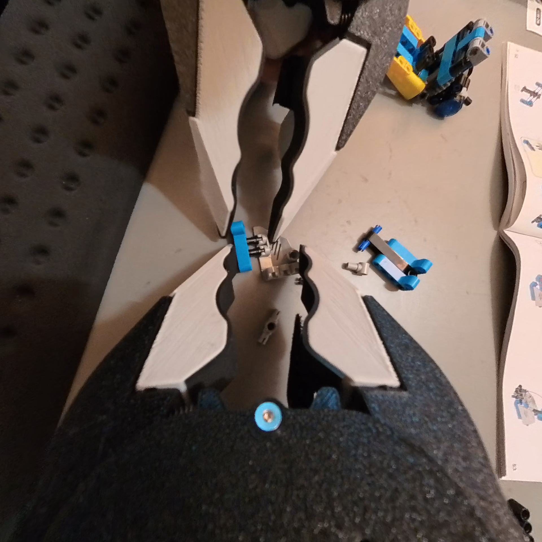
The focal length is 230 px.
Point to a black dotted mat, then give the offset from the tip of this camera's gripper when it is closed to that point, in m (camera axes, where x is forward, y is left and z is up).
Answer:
[58,146], offset (-0.025, 0.118, 0.054)

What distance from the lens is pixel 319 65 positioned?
0.097m

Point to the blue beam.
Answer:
(241, 249)

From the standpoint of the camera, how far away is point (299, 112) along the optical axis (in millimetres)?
112

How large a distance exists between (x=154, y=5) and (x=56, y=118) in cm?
9.8

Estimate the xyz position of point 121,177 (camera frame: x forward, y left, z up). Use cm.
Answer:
(13.7, 9.0, 5.6)

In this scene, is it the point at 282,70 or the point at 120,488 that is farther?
the point at 282,70

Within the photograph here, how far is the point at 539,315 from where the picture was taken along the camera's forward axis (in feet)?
0.559

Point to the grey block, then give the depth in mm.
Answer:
[275,259], 157 mm

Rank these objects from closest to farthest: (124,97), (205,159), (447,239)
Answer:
(205,159)
(124,97)
(447,239)

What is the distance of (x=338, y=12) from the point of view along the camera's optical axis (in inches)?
3.52

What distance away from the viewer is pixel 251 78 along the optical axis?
9.5 cm

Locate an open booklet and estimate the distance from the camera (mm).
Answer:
(522, 264), 170 mm

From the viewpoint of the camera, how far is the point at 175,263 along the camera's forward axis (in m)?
0.149

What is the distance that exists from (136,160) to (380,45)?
0.141 m

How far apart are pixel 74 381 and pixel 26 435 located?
0.027m

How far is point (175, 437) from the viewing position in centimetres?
4.8

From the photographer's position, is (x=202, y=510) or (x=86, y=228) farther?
(x=86, y=228)

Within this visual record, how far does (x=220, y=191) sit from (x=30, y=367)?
5.18 inches

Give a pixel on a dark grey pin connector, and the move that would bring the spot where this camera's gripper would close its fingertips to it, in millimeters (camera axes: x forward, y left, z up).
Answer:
(270, 325), offset (-1, 0, -51)

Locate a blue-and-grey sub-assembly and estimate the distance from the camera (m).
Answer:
(396, 261), 0.164 m

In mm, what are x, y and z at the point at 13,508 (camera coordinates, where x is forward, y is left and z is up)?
(113, 128, -118)

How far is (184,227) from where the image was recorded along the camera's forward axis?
15.2cm
